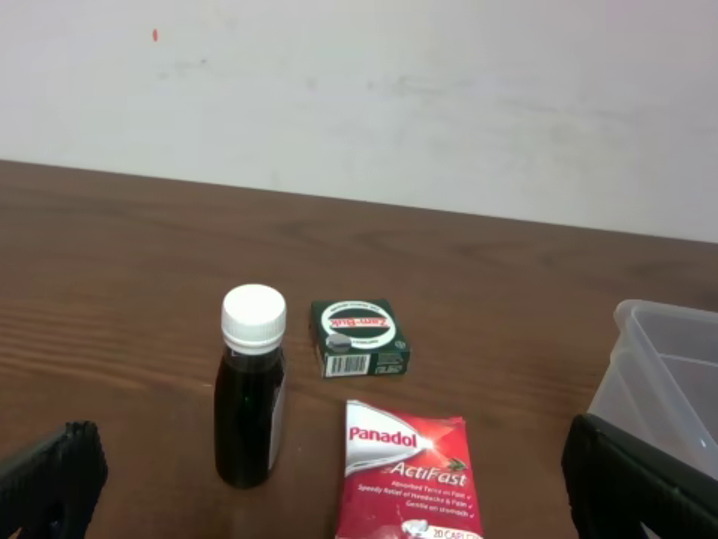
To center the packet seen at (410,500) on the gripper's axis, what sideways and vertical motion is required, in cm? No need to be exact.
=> 4 centimetres to the right and 13 centimetres down should do it.
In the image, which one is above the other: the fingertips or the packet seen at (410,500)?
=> The fingertips appear above the packet seen at (410,500) in the image.
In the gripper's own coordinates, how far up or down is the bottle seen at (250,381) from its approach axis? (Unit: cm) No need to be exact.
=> The up/down move of the end effector in its own frame that lines it up with the bottle seen at (250,381) is 8 centimetres down.
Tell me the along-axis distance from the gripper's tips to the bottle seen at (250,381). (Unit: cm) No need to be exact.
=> The bottle seen at (250,381) is 11 centimetres ahead.
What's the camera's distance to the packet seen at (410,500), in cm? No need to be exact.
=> It's 23 centimetres away.
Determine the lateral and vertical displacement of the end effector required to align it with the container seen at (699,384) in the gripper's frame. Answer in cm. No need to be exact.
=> To line the gripper up with the container seen at (699,384) in its own frame, it should move 25 centimetres to the right and 13 centimetres down.
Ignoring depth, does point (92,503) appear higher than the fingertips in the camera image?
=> No.
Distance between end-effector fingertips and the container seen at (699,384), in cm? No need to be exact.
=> Looks like 33 centimetres.
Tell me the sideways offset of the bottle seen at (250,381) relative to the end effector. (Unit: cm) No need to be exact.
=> Around 3 centimetres to the left.
